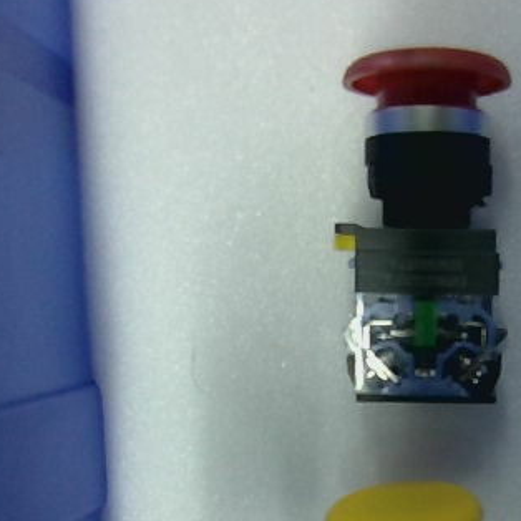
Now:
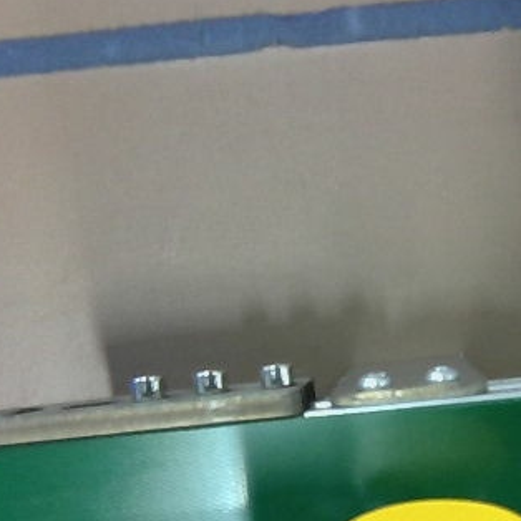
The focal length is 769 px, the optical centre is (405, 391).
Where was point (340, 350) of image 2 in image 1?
out of view
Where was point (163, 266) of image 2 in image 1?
out of view
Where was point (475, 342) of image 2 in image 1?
out of view
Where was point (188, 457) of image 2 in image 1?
out of view
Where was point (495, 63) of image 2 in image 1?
out of view
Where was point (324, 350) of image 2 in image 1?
out of view
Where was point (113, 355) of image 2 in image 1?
out of view
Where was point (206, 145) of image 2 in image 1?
out of view
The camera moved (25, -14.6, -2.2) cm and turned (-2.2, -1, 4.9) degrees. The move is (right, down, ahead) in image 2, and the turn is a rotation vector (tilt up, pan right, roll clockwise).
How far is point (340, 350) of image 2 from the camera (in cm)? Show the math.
In image 1: out of view, so can't triangulate
Depth by eye ≈ 22.9 cm
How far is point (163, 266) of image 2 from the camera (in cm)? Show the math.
In image 1: out of view, so can't triangulate
Depth by eye ≈ 22.6 cm
